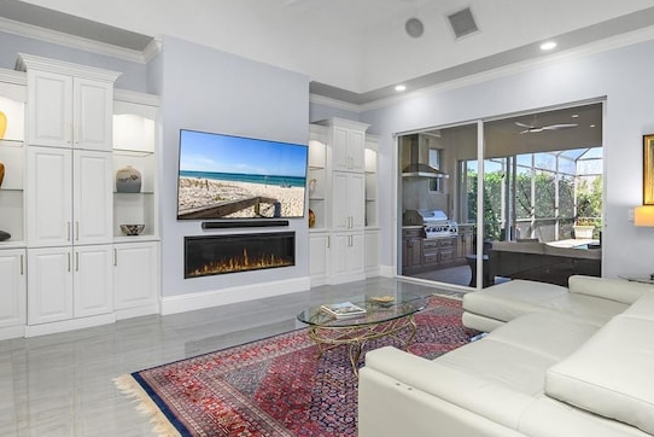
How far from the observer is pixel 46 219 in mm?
3983

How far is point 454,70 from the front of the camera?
17.9ft

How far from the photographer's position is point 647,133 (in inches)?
164

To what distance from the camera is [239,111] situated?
516cm

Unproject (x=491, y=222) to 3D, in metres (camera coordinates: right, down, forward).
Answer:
(2.31, 0.05, 5.65)

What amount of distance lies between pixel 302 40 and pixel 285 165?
1803 mm

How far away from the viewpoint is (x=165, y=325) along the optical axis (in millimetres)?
4241

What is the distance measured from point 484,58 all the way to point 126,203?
4.73 m

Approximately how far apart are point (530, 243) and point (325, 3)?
414 cm

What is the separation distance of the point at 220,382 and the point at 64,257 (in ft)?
7.58

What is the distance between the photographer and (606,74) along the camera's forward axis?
4.44m

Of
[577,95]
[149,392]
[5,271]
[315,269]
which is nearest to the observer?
[149,392]

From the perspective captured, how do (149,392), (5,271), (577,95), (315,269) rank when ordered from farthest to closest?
(315,269)
(577,95)
(5,271)
(149,392)

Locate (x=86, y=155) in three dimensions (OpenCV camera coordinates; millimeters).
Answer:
(-2424, -644, 4165)

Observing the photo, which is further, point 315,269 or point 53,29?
point 315,269

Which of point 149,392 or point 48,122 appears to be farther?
point 48,122

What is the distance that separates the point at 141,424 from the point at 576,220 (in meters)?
4.88

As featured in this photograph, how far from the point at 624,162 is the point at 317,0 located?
409cm

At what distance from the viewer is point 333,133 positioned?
6239 mm

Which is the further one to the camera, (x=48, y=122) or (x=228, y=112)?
(x=228, y=112)

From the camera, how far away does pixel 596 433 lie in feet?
3.77

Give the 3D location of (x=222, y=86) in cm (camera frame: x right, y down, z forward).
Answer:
(-128, -163, 500)

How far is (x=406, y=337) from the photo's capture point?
12.3ft
